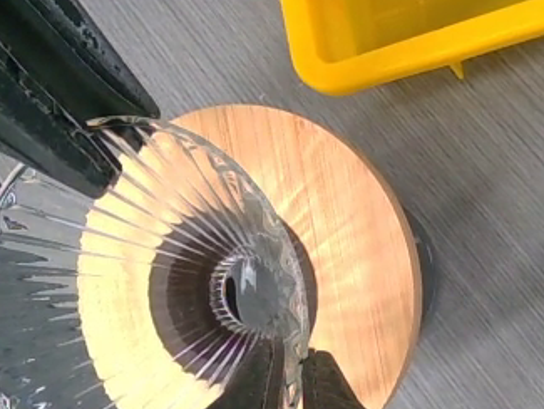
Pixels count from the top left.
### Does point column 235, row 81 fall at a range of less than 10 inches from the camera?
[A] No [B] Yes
A

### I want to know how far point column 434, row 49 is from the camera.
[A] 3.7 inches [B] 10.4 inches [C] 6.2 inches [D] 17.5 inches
B

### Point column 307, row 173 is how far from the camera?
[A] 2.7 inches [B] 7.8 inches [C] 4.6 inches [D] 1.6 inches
B

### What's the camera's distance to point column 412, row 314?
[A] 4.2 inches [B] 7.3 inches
B

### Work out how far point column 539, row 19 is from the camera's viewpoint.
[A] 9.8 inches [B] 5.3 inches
A

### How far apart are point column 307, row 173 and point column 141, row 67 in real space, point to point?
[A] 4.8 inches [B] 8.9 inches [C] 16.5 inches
B

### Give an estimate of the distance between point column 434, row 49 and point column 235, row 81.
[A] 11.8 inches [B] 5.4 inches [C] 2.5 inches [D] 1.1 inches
B

